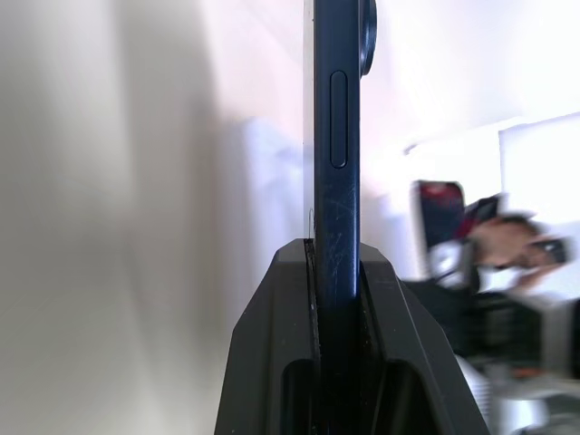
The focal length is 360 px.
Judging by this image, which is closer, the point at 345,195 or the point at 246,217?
the point at 345,195

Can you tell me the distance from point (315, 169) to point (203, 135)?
0.124 m

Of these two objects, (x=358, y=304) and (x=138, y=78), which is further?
(x=138, y=78)

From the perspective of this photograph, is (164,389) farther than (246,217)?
No

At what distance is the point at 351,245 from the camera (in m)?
0.069

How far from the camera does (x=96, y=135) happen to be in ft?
0.414

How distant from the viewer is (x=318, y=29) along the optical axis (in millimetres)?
72

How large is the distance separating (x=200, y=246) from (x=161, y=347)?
1.85 inches

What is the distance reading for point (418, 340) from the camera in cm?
6.0

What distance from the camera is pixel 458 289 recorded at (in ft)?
0.789

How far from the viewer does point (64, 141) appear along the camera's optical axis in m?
0.115

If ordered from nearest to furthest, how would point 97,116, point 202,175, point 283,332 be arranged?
point 283,332 → point 97,116 → point 202,175

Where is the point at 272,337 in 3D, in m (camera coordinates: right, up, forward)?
(-0.003, -0.020, 0.061)

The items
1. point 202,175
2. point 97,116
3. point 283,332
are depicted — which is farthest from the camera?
point 202,175

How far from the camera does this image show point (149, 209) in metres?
0.143

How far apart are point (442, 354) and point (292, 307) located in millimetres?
27

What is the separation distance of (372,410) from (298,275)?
1.12 inches

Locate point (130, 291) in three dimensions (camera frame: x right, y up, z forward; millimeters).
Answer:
(-58, -26, 129)

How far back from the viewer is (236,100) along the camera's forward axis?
0.208m

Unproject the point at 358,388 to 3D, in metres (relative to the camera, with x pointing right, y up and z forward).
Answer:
(0.013, -0.033, 0.068)

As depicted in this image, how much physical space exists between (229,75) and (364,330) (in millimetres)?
183

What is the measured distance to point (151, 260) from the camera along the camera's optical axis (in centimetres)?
14.0

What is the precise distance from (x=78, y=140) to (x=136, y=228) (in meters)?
0.037
